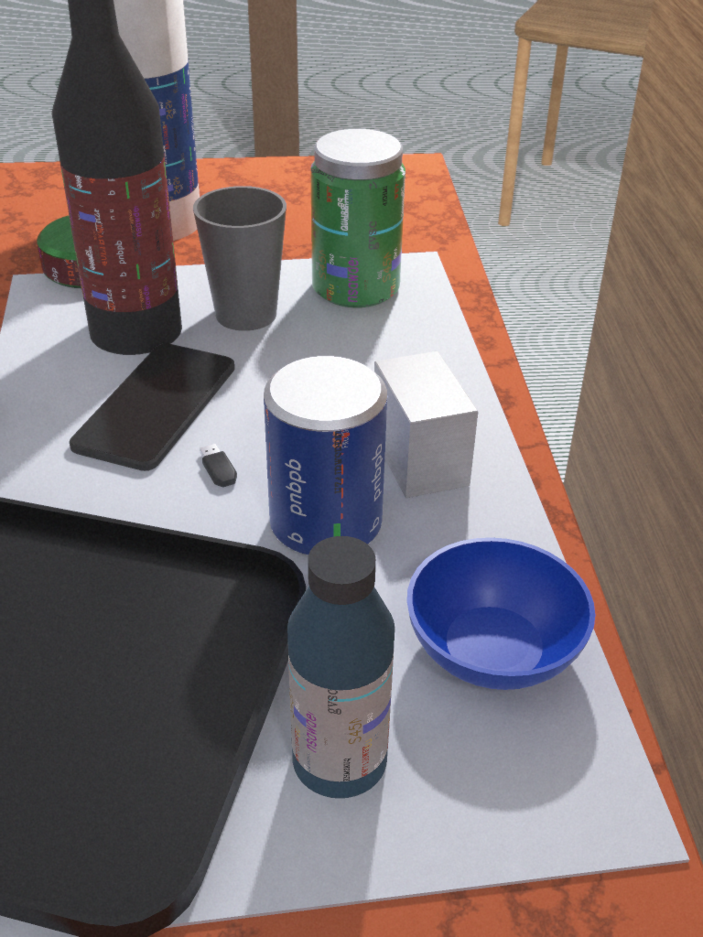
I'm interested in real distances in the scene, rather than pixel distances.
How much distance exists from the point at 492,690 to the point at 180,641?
181mm

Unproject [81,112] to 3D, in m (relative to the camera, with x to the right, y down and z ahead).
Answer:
(-0.187, -0.246, 0.725)

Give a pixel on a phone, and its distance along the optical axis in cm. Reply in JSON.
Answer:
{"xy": [153, 407], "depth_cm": 77.8}

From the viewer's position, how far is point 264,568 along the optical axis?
25.93 inches

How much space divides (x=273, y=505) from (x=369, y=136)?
0.361 metres

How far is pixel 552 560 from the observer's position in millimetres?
620

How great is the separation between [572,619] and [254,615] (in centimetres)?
18.7

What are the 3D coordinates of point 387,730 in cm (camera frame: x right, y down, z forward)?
(1.8, 13.2, 52.9)

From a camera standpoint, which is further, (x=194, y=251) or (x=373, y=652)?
(x=194, y=251)

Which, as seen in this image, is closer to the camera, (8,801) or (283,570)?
(8,801)

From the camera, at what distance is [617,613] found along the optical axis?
1297 mm

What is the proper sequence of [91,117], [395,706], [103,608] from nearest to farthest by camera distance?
[395,706], [103,608], [91,117]

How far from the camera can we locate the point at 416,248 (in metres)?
0.996

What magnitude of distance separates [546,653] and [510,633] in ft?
0.083

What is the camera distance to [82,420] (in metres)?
0.779

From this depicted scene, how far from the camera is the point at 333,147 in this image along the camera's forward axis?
2.767ft

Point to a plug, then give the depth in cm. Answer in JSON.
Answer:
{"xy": [218, 466], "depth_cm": 72.7}

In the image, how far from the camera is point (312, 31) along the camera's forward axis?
3.593 m

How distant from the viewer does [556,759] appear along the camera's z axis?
1.826ft
